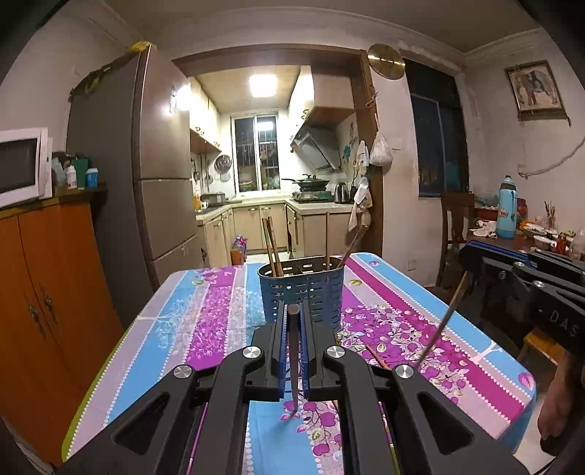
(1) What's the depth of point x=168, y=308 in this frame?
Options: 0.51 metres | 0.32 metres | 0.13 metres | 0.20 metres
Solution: 0.51 metres
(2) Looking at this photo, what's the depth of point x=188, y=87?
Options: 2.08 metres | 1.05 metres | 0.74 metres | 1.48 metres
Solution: 1.05 metres
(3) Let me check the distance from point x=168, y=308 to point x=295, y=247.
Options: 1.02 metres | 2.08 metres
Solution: 2.08 metres
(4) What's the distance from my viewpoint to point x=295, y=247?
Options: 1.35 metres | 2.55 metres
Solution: 2.55 metres
